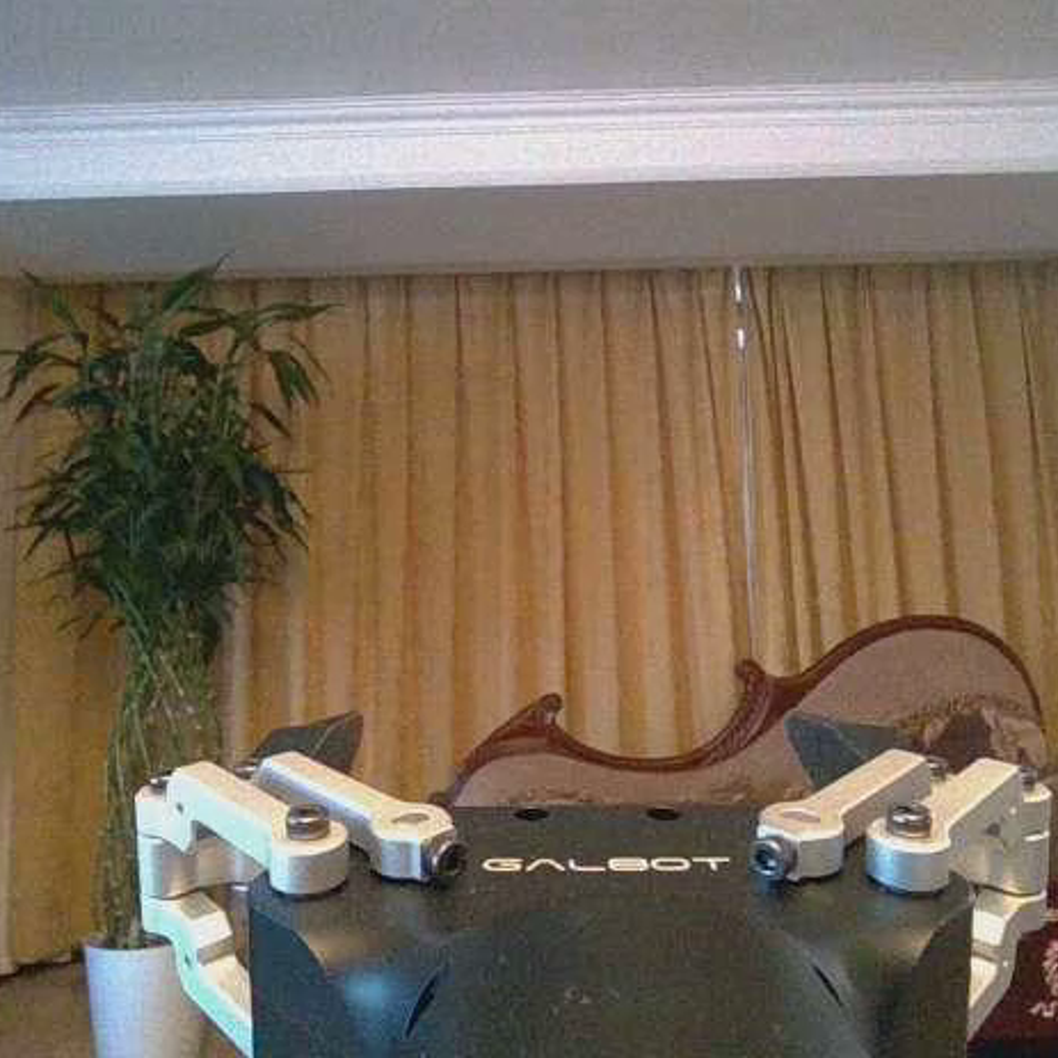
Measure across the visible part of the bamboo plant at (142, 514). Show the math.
Actual span: about 165.5 cm
Edges: (101, 939), (165, 286)
Span in pixels = sqrt((165 - 101)^2 + (939 - 286)^2) = 656 px
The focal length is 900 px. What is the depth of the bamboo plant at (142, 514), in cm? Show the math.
Depth = focal length * actual span / span in pixels = 900 * 165.5 / 656 = 227.1 cm
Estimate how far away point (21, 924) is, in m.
2.910
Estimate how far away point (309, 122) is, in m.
2.436
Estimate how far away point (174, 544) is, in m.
2.324
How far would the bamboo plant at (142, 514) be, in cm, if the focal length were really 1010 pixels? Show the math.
Depth = focal length * actual span / span in pixels = 1010 * 165.5 / 656 = 254.8 cm
